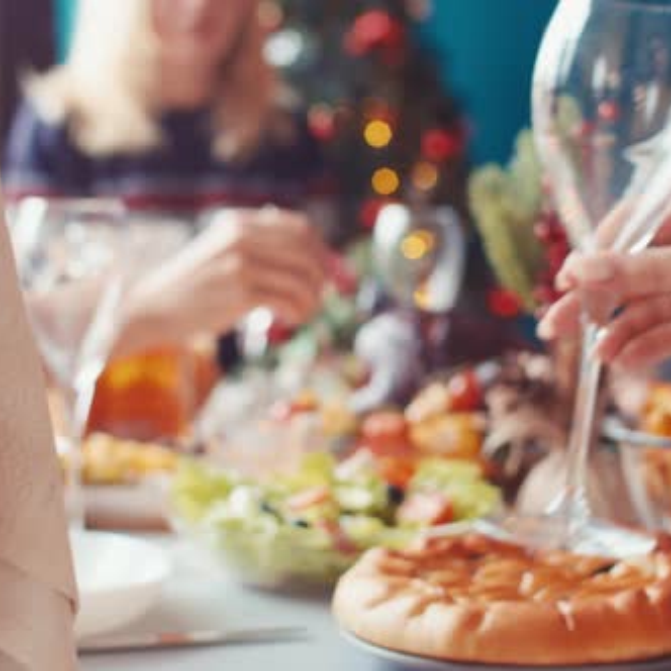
Seen from the camera, the wine glass stem at (583,433) lies at a depth of 1.05 m.
The camera sees the wine glass at (75,304) at a depth of 1.29 m.
Comparing the point at (631,45) and the point at (300,285), the smaller distance from the camera belongs to the point at (631,45).
The wine glass stem at (583,433) and the white plate at (116,581) sit about 0.28 m from each other.
From where the picture was taken, the white plate at (116,581) is about 1.11 m away.
